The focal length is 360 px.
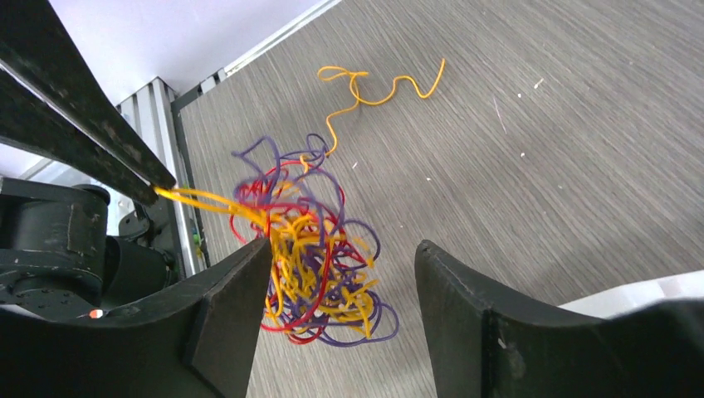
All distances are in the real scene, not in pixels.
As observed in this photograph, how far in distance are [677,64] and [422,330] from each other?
0.873ft

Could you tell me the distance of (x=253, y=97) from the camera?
420 millimetres

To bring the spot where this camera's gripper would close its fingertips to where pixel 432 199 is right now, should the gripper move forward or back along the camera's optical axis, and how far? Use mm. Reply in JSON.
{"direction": "forward", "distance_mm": 138}

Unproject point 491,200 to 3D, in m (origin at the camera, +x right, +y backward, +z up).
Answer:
(0.109, -0.269, 0.002)

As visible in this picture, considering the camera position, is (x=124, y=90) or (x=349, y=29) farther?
(x=124, y=90)

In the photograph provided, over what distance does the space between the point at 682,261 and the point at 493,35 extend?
232 mm

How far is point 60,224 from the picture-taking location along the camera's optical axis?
0.805 feet

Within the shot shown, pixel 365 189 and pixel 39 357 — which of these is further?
pixel 365 189

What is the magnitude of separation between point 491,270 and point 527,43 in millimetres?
204

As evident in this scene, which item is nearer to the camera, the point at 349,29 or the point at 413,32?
the point at 413,32

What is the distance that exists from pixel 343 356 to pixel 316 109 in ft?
0.790

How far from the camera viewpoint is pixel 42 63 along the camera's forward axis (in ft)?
0.271

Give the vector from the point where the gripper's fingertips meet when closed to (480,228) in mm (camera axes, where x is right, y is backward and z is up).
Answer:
(101, -115, 0)

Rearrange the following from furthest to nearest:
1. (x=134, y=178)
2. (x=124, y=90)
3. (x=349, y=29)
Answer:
(x=124, y=90) > (x=349, y=29) > (x=134, y=178)

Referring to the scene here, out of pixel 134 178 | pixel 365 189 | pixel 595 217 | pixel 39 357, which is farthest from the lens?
pixel 365 189

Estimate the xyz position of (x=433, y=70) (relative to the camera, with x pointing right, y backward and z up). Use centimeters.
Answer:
(8.1, -33.7, 12.6)

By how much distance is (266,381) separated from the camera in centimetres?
28.0

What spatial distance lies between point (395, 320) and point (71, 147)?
222 mm

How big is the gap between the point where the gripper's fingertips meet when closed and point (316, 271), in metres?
0.024

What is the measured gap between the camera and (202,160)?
41.1 centimetres

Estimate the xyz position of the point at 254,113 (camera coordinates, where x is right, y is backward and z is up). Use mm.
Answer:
(-106, -409, 103)

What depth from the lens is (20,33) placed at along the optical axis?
0.078 m

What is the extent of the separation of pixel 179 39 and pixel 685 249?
0.570 m

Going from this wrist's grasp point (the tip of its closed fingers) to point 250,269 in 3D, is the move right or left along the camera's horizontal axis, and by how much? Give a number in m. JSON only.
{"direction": "left", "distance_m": 0.030}

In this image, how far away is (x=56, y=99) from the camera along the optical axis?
8.8 centimetres

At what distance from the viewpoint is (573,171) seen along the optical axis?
25.6 cm

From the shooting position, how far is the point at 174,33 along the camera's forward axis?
479 millimetres
